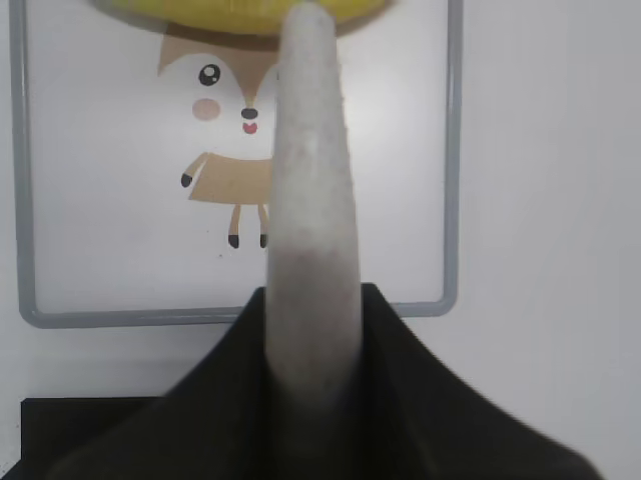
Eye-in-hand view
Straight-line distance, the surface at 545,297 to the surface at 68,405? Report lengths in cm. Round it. 25
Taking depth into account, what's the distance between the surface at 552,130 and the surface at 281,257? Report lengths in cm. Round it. 22
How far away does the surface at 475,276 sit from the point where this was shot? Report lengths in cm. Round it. 26
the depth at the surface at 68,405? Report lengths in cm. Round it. 25
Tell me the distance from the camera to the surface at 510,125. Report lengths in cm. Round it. 26
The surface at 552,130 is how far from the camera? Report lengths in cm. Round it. 26
